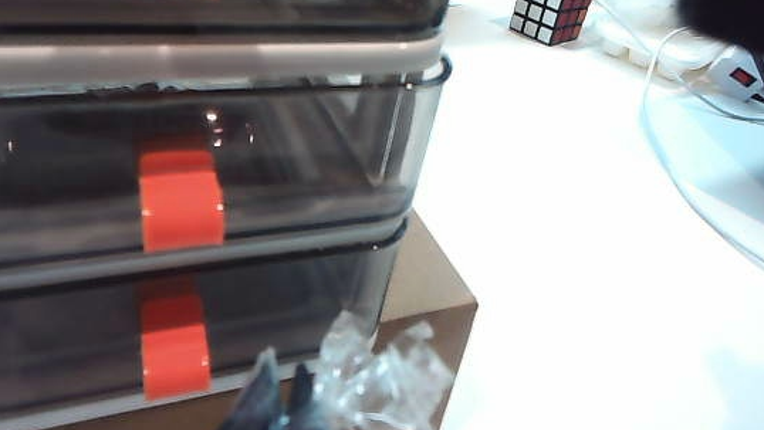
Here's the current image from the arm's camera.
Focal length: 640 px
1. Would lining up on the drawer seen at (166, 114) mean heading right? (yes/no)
No
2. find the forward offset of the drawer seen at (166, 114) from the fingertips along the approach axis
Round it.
Something like 0.06 metres.
